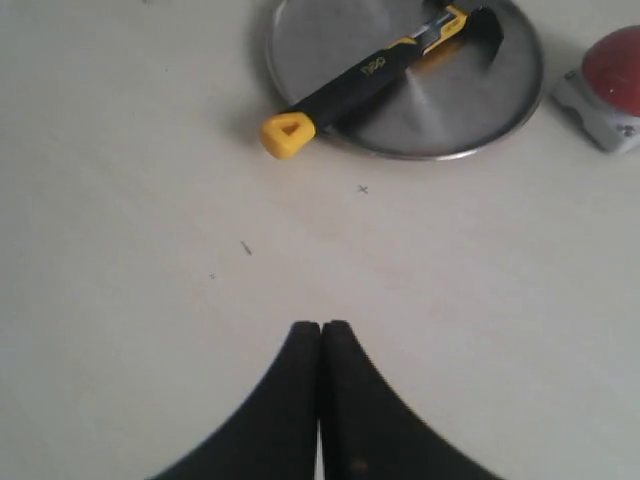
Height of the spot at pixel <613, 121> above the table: 26 millimeters
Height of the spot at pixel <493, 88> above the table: 0 millimeters
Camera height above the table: 337 millimeters
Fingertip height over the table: 215 millimeters
